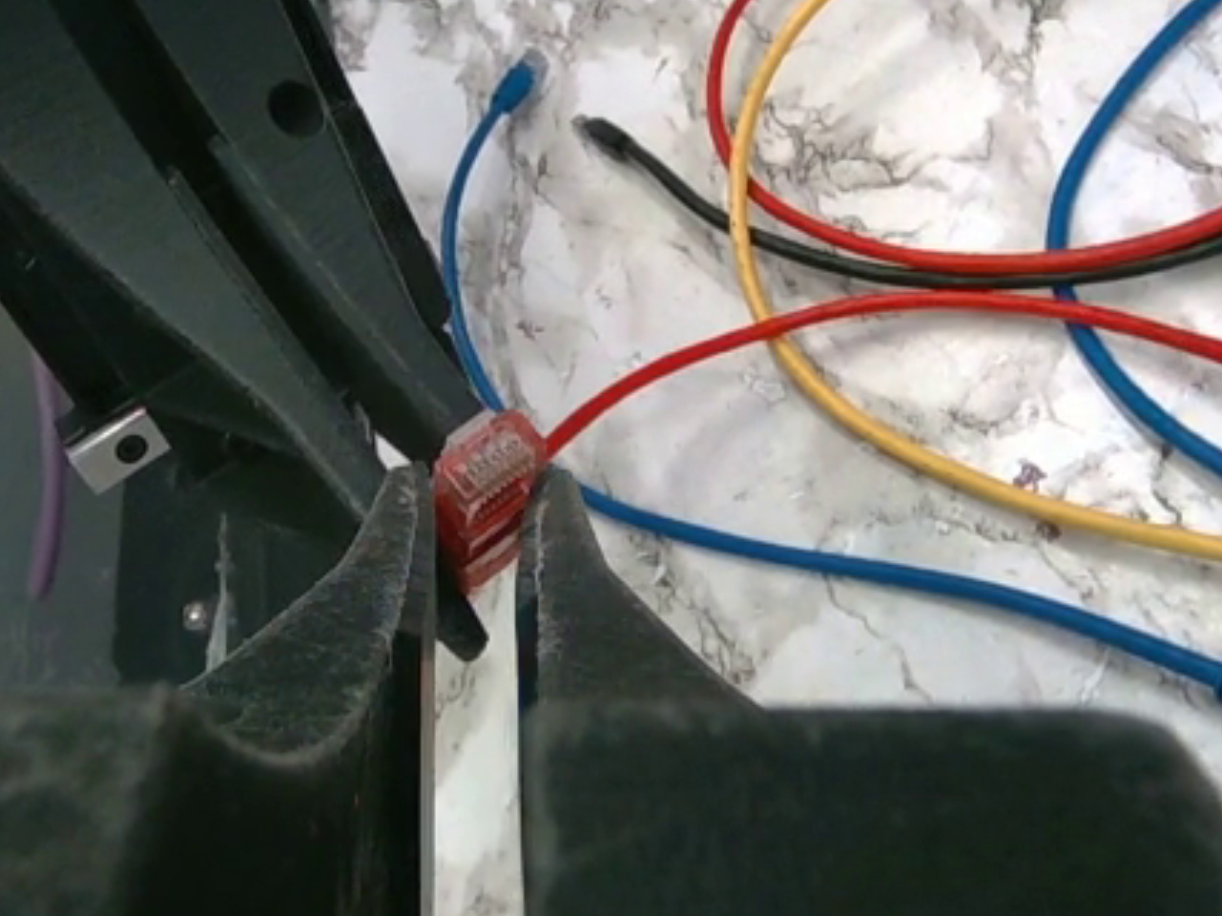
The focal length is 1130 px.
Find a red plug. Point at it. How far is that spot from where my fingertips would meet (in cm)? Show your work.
Where the fingertips would meet: pixel (499, 496), depth ≈ 14.9 cm
Red plug: pixel (487, 470), depth ≈ 13.2 cm
Forward = object depth - fingertip depth = 13.2 - 14.9 = -1.7 cm
Right of the fingertips ≈ -0.1 cm
Down from the fingertips ≈ -0.5 cm
Straight-line distance = √(forward² + right² + down²) = √((-1.7)² + (-0.1)² + (-0.5)²) = 1.8 cm
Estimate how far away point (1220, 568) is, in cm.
26.9
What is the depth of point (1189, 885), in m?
0.030
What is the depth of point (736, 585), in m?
0.335
